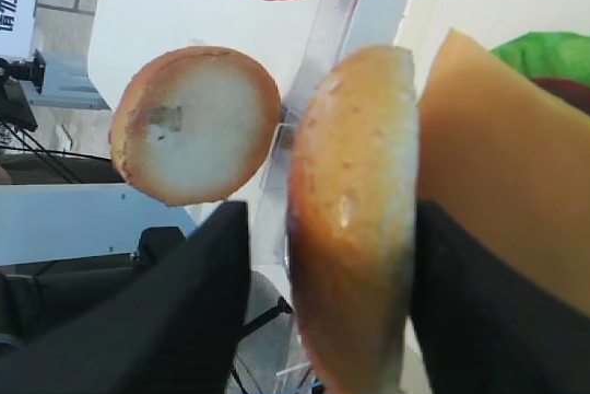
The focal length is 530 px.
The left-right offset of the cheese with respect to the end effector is 63 mm to the right.
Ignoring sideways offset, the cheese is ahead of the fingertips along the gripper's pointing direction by 25 mm.
